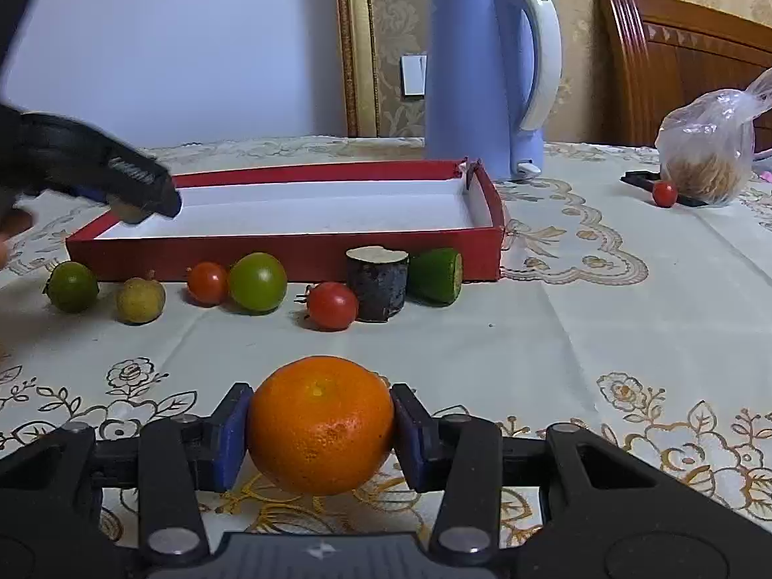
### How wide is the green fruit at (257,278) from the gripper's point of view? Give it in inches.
1.3 inches.

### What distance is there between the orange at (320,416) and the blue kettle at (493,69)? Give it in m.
0.491 metres.

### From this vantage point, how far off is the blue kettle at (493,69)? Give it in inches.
19.1 inches.

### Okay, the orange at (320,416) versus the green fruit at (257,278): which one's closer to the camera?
The orange.

